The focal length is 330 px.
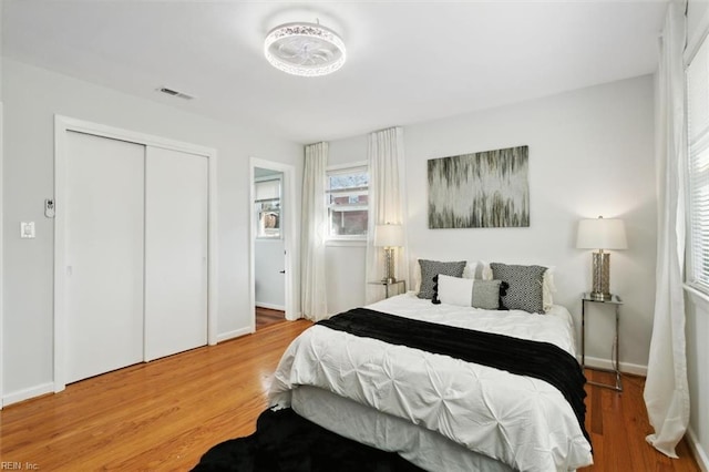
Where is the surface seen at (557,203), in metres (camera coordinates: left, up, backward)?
(-2.00, 0.32, -3.27)

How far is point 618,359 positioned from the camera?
9.64 ft

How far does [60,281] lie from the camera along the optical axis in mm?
2805

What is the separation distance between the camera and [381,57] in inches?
101

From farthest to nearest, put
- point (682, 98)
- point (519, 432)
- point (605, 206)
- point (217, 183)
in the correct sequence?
point (217, 183), point (605, 206), point (682, 98), point (519, 432)

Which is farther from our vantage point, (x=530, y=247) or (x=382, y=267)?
(x=382, y=267)

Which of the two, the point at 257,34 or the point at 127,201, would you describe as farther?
the point at 127,201

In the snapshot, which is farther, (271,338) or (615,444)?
(271,338)

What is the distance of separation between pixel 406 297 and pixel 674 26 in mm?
2754

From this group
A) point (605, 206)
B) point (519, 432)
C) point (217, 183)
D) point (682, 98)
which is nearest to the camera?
point (519, 432)

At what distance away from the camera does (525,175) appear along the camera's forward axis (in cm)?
341

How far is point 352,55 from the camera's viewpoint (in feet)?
8.32

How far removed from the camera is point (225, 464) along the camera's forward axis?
5.97 feet

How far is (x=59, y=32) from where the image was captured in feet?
7.40

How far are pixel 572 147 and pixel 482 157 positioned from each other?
824 mm

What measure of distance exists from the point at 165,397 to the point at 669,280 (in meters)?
3.62

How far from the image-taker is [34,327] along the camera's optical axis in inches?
106

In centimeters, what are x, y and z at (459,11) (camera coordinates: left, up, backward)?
(-64, 137, -204)

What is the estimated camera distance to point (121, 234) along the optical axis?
3.23m

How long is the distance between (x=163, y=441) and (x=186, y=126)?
304 cm

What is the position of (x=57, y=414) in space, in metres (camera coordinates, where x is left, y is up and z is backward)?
(2.15, -1.29, -2.40)

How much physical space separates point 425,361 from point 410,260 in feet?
7.95

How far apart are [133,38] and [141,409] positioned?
2672 millimetres
